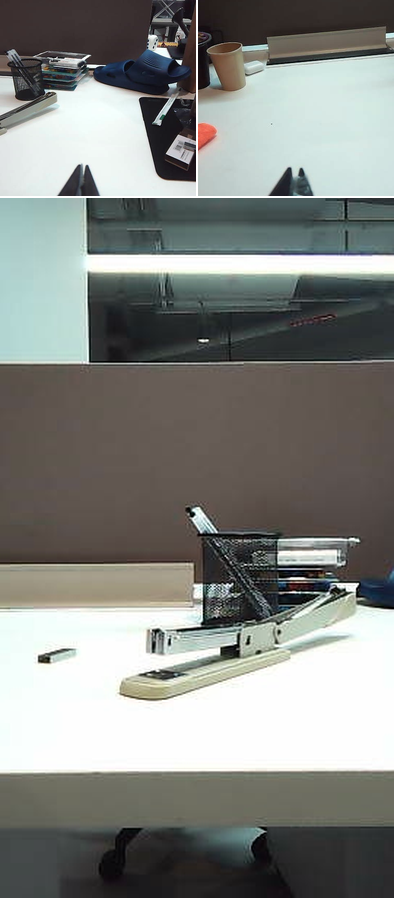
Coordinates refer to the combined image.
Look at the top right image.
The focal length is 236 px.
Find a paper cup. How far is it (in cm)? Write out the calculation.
Pixel: (227, 65)
Opposite edges: (224, 43), (229, 90)
Size in pixels = sqrt((229 - 224)^2 + (90 - 43)^2) = 47 px
True size ≈ 11.0 cm
Distance from the camera = focal length * true size / size in pixels = 236 * 11.0 / 47 = 55.2 cm
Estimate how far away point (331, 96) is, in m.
0.49
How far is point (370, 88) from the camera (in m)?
0.51
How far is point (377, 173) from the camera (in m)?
0.31
